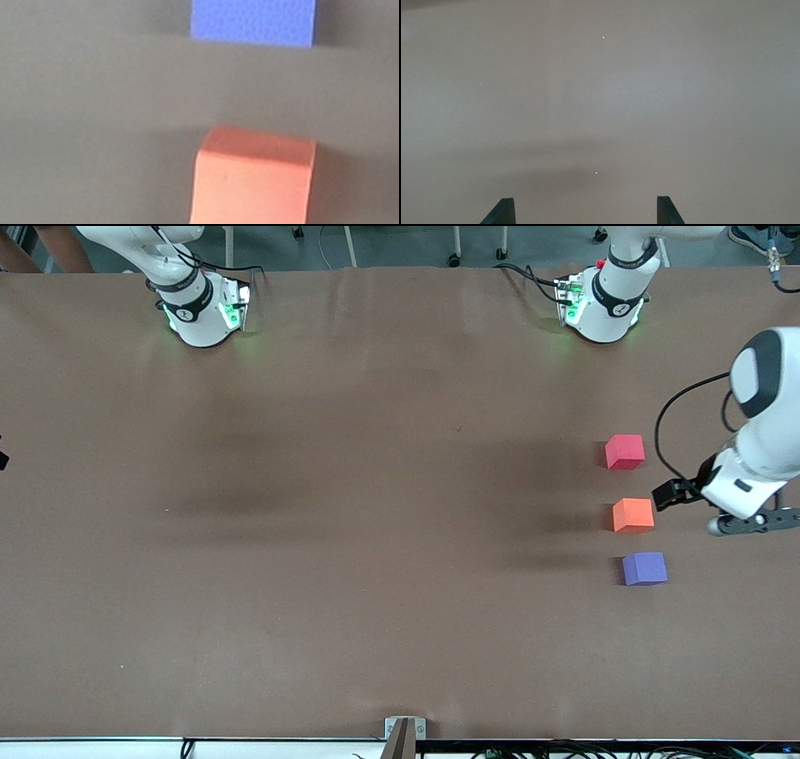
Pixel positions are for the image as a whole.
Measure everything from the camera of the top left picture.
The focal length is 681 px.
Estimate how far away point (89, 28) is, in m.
0.394
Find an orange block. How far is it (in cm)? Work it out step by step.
Pixel: (249, 205)
Endpoints: (193, 196), (306, 212)
Span in the image = √((306 - 193)² + (212 - 196)²) = 114 px
True span ≈ 5.7 cm
Distance = focal length · true span / span in the image = 681 · 5.7 / 114 = 34.1 cm
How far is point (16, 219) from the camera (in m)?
0.411
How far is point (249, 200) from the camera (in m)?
0.339
